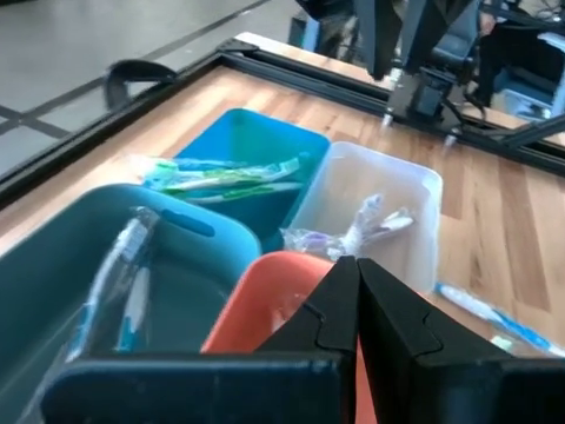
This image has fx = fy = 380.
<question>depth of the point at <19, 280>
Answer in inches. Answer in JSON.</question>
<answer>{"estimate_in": 10.4}</answer>
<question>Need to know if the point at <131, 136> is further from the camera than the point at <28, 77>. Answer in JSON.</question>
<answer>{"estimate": false}</answer>
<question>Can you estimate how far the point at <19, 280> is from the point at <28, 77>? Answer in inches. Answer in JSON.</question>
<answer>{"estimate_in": 96.7}</answer>
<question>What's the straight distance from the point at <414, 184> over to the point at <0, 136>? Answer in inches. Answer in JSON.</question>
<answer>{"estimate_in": 79.1}</answer>
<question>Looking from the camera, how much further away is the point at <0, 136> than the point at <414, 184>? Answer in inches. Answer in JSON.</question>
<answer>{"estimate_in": 55.2}</answer>
